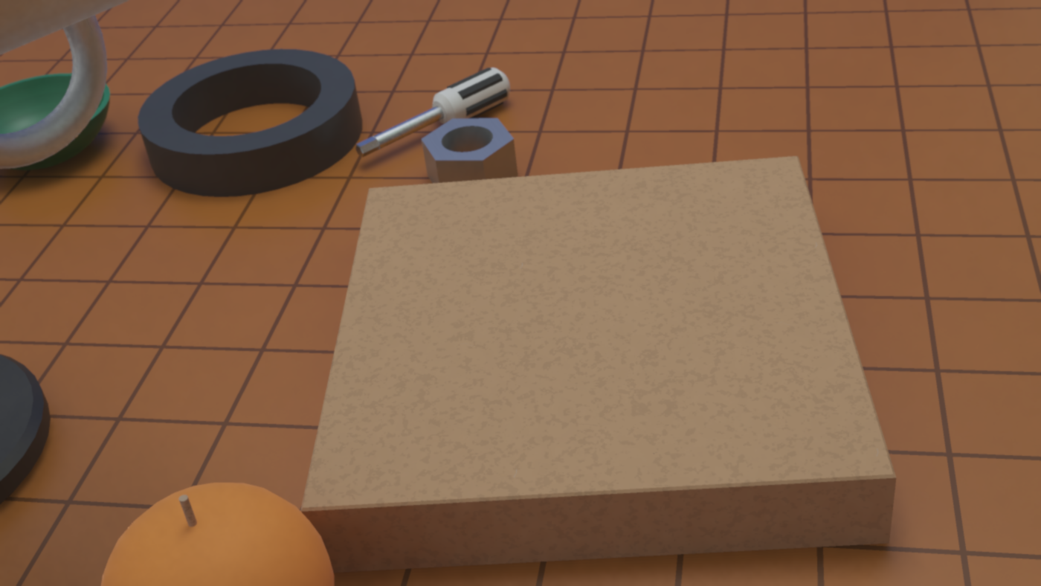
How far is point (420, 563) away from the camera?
41.0cm

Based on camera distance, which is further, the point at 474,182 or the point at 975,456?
the point at 474,182

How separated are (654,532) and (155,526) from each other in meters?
0.151

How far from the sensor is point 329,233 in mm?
578

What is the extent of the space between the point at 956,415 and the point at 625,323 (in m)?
0.120

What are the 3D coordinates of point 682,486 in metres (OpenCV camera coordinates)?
(0.050, 0.059, 0.388)

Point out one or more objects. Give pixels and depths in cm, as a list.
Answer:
- nut [469, 151]: 61.2 cm

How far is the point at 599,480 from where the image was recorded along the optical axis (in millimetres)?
394

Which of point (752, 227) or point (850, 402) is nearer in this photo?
point (850, 402)

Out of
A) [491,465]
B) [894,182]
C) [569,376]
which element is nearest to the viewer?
[491,465]

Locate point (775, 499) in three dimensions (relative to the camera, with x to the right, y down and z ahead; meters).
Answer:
(0.079, 0.063, 0.390)

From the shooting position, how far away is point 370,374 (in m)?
0.446

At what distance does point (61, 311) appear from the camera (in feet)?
1.804

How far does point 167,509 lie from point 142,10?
52.7 centimetres

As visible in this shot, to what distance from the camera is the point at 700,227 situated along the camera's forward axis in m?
0.499

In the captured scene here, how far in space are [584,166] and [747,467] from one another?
242 millimetres

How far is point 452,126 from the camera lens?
605 millimetres

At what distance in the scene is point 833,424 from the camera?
1.322 ft
